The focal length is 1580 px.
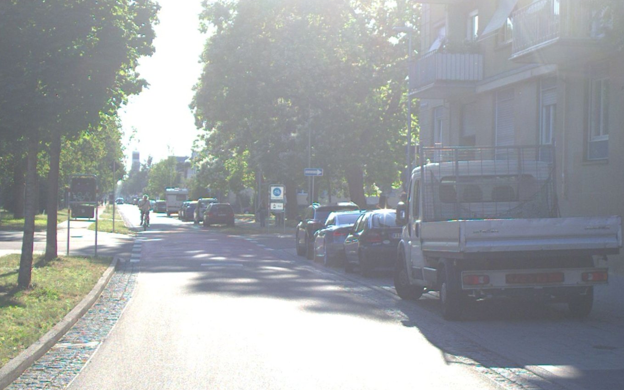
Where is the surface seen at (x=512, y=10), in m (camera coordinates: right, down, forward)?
(5.40, -4.92, 42.54)

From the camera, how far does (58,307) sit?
785 inches

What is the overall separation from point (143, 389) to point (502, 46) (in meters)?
32.1

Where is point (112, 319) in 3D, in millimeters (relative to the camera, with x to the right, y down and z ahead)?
(-2559, 1580, 20158)

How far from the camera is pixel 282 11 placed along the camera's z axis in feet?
239

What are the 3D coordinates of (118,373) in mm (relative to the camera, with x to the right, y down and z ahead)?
(-1694, 1557, 13805)

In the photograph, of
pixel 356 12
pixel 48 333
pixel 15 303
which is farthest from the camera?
pixel 356 12

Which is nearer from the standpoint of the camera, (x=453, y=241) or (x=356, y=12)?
(x=453, y=241)

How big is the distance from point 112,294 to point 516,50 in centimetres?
1957

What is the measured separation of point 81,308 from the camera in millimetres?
20909

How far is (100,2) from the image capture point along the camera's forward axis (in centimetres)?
2383

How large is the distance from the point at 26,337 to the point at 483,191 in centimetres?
893

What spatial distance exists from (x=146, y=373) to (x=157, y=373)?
95mm

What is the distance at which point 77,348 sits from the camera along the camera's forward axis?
16.4 meters

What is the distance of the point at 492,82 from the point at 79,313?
25.1 metres

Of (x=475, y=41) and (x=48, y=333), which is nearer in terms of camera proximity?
(x=48, y=333)

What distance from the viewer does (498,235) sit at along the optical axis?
1998 cm

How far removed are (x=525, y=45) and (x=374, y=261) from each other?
1008 cm

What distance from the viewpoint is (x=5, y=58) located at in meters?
23.8

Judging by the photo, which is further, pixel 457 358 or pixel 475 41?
pixel 475 41

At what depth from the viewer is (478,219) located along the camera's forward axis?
19970 millimetres

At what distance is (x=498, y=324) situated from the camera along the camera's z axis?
20459 mm

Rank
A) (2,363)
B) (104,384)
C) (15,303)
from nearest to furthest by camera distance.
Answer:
(104,384), (2,363), (15,303)
